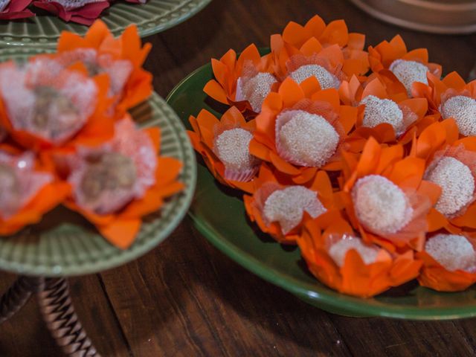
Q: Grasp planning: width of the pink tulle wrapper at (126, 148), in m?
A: around 0.049 meters
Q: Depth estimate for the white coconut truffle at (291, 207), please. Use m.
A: around 0.588 meters
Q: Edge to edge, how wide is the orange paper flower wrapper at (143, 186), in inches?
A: around 2.3 inches
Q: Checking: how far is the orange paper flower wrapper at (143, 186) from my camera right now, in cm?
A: around 48.7 centimeters
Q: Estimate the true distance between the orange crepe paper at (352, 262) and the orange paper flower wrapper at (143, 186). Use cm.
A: around 13.2 centimeters
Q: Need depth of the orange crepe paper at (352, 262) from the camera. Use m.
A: around 0.542 meters
